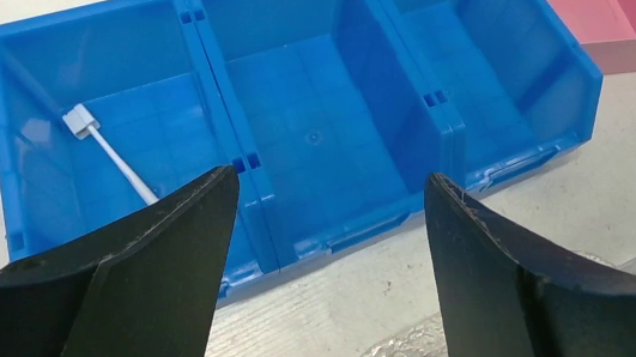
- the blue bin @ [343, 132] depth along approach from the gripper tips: 208 millimetres
